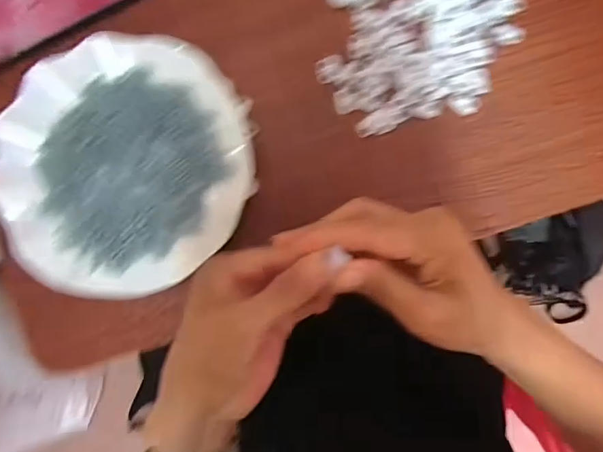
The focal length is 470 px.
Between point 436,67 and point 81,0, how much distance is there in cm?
28.7

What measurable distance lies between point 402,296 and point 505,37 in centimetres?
22.9

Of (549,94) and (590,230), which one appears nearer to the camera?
(549,94)

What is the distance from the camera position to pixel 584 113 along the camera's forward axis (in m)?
0.350

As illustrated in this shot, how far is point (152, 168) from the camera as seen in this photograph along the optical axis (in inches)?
14.32

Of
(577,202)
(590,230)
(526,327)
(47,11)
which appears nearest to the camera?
(526,327)

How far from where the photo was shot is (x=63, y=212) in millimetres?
373

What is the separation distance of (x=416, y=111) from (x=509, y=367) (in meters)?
0.194

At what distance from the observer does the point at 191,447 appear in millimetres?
262

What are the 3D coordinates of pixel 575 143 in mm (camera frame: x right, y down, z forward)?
(214, -65, 347)

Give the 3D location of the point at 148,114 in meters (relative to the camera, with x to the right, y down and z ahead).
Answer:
(-0.111, -0.082, 0.353)

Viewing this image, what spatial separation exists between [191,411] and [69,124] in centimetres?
23.3

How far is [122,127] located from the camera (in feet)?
1.166

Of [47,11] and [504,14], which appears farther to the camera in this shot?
[47,11]

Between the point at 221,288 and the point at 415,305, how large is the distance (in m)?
0.110

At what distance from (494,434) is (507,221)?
0.233m

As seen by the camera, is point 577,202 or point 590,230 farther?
point 590,230

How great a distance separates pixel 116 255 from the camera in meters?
0.356

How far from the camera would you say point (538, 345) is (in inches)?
11.27

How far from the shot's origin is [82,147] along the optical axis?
35.8 centimetres

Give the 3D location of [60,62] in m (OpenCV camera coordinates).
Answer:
(-0.181, -0.123, 0.369)

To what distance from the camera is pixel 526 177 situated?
34.8 centimetres

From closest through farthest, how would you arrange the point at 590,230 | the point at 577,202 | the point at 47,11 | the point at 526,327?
the point at 526,327 < the point at 577,202 < the point at 47,11 < the point at 590,230
